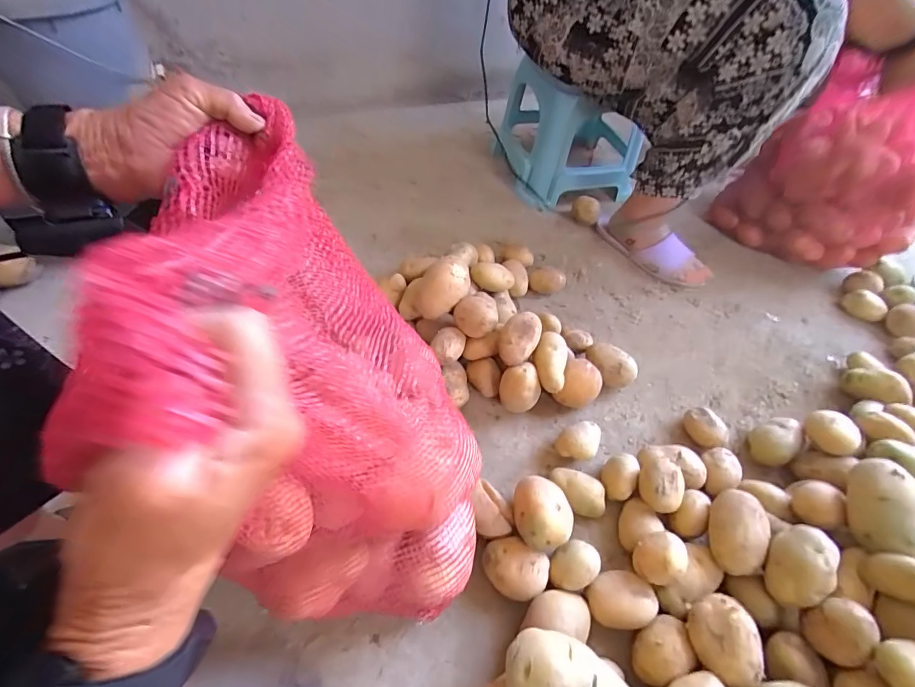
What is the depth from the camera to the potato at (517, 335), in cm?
62.3
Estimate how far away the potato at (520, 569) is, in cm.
50.1
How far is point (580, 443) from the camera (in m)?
0.589
